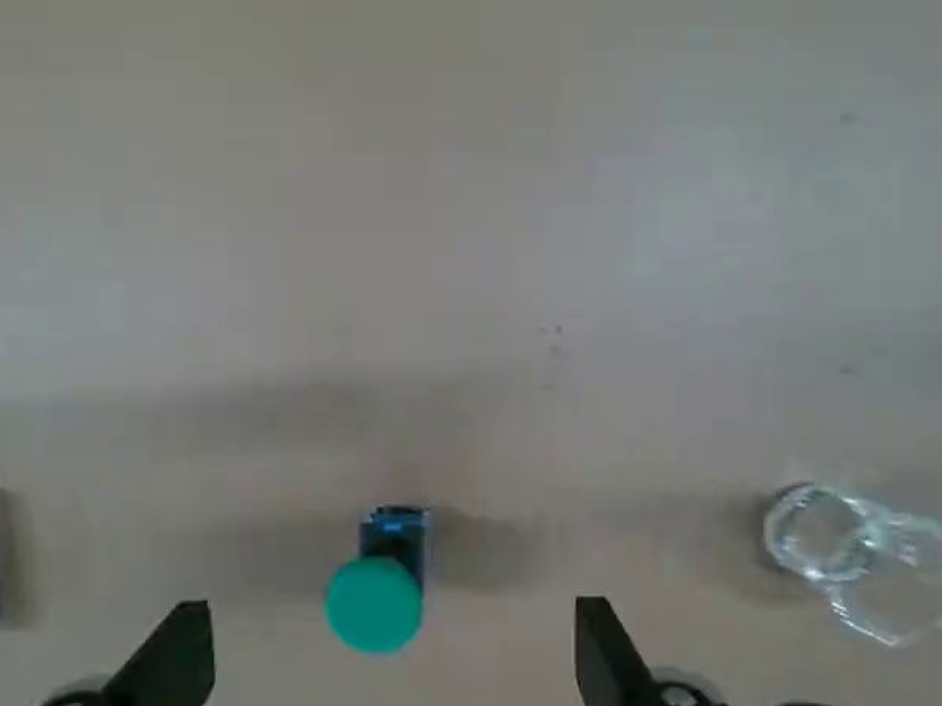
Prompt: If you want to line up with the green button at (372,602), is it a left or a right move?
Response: Left.

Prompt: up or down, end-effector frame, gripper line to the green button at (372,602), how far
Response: Down: 39mm.

